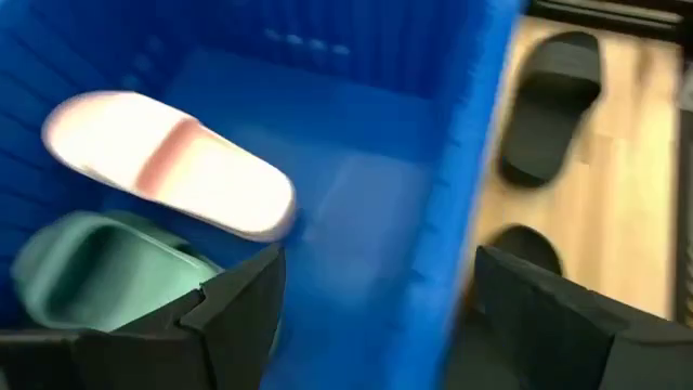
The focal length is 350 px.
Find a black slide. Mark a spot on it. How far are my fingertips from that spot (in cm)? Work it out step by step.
Where the fingertips would meet: at (382, 259), depth ≈ 11.0 cm
Black slide: at (559, 88), depth ≈ 42.3 cm
Ahead = object depth − fingertip depth = 42.3 − 11.0 = 31.3 cm
Right of the fingertips ≈ 24.5 cm
Down from the fingertips ≈ -15.3 cm
Straight-line distance = √(ahead² + right² + down²) = √(31.3² + 24.5² + (-15.3)²) = 42.6 cm
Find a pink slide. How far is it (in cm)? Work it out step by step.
Position in the image: (135, 144)
Edges: (156, 202), (191, 116)
Apparent size = √((191 − 156)² + (202 − 116)²) = 93 px
Real size ≈ 9.3 cm
Depth = focal length × real size / apparent size = 350 × 9.3 / 93 = 35.0 cm
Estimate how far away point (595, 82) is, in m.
0.403
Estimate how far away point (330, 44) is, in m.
0.433
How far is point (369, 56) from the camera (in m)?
0.431
